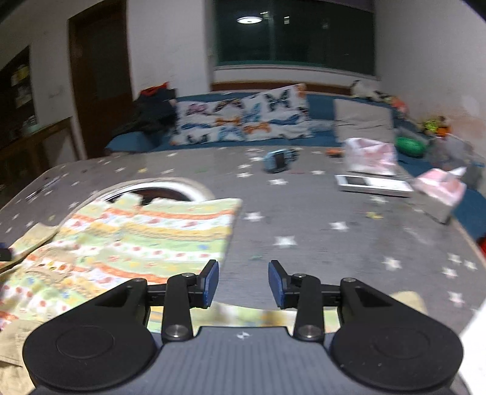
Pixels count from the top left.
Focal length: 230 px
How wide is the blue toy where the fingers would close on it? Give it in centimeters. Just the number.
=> 4.5
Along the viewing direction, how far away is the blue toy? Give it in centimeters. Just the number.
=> 44.8
